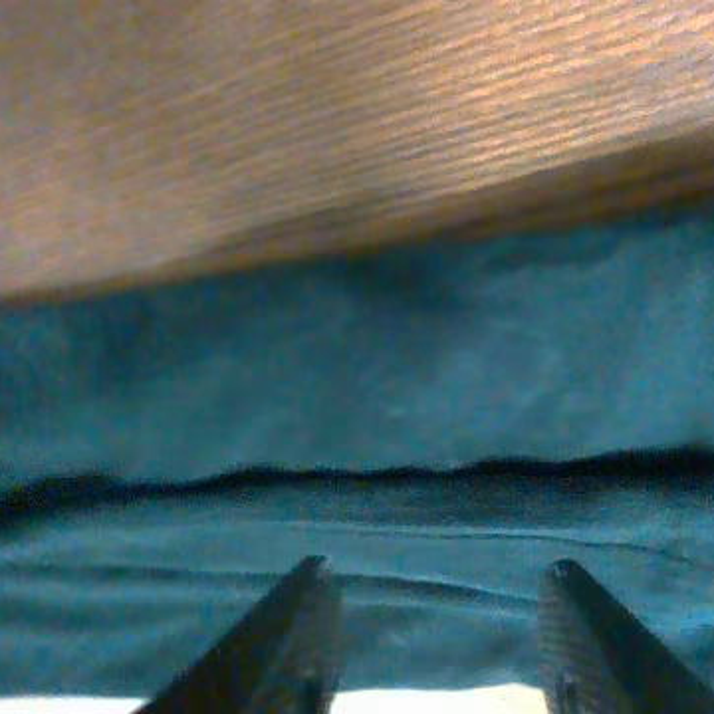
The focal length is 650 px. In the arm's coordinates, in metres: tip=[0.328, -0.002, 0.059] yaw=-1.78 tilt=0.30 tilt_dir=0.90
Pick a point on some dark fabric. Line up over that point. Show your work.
Dark fabric: pixel (445, 413)
Where the gripper would land: (514, 417)
Offset right in the image: about -0.017 m
Offset up in the image: about -0.001 m
Image right, in the arm's axes = (cos(yaw), sin(yaw)) = (cos(-1.78), sin(-1.78)) = (-0.208, -0.978)
Image up, in the arm's axes = (-sin(yaw), cos(yaw)) = (0.978, -0.208)
Move = offset right * image right + offset up * image up = -0.017 * (-0.208, -0.978) + (-0.001) * (0.978, -0.208) = (0.003, 0.017) m
New position = tip + move = (0.328, -0.002) + (0.003, 0.017) = (0.331, 0.015) m
Length of the move = sqrt(0.003^2 + 0.017^2) = 0.017 m
Lined up before the move (within 0.02 m)? 0.017 < 0.02, so yes
